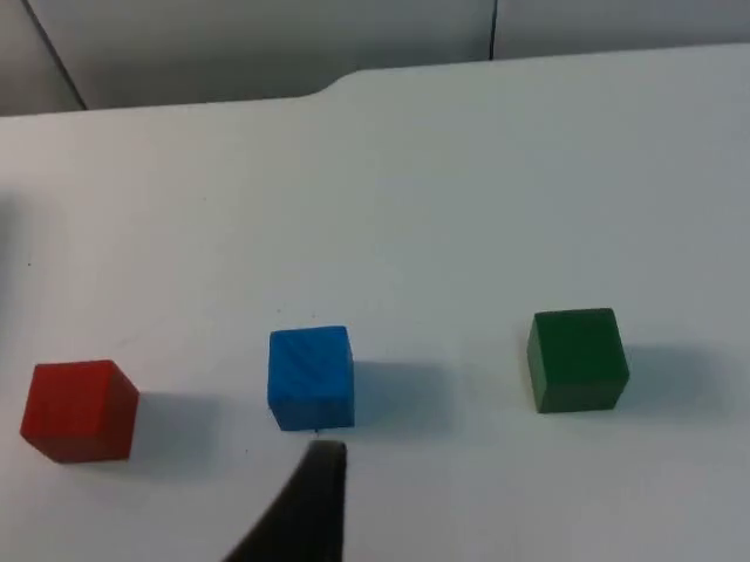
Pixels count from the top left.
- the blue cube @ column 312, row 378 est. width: 5.1cm.
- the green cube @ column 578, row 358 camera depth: 42.8cm.
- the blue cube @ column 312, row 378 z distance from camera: 43.3cm.
